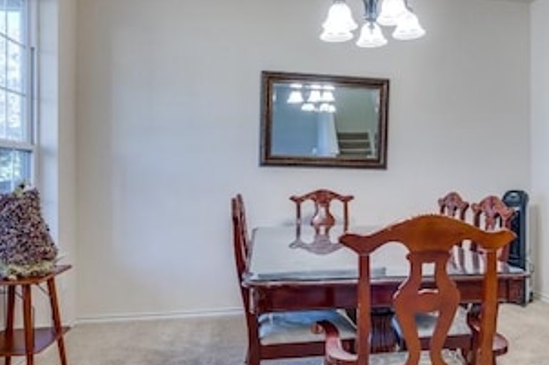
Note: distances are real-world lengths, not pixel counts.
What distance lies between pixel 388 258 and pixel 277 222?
77.4 inches

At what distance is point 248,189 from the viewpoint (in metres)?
4.55

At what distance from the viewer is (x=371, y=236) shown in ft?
4.64

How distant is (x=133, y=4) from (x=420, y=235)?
147 inches

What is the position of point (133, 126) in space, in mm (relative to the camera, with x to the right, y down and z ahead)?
(-1022, -428, 4534)

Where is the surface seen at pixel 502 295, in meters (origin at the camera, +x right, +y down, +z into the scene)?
(0.89, 0.44, 2.05)

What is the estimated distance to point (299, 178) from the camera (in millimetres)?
4557

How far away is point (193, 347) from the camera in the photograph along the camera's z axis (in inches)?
146

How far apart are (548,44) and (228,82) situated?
8.84ft

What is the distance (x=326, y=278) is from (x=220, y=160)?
2.63 m

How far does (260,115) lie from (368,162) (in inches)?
37.1

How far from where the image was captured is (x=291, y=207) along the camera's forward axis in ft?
14.9

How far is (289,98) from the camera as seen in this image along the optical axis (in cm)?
452

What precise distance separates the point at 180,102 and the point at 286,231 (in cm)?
143

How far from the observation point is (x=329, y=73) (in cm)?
456

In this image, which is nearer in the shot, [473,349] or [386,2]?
[473,349]

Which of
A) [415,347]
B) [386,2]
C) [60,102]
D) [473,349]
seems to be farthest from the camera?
[60,102]

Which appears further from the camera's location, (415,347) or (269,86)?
(269,86)

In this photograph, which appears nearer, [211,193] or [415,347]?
[415,347]

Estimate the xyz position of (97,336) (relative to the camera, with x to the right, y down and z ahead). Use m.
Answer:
(-1.15, 1.05, 4.10)

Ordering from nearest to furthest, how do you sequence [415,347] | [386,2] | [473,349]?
[415,347] < [473,349] < [386,2]

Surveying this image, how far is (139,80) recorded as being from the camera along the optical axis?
14.9 ft

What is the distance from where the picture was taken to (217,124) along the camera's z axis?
14.9 feet
